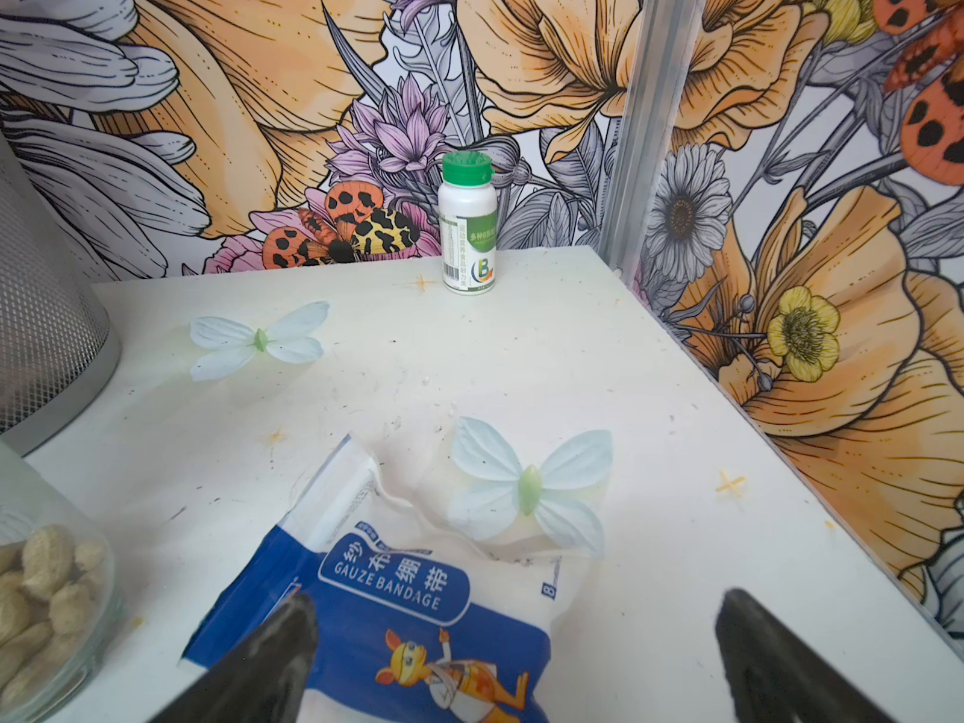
Would `dist(the white bottle near (465, 189)) > dist(the blue packet near (437, 619))` evaluate to true, with dist measured from the camera?
Yes.
A rangefinder aimed at the blue packet near (437, 619) accidentally measured the white bottle near (465, 189) instead. Is the resulting reading for the blue packet near (437, 619) too high or too low?
Too high.
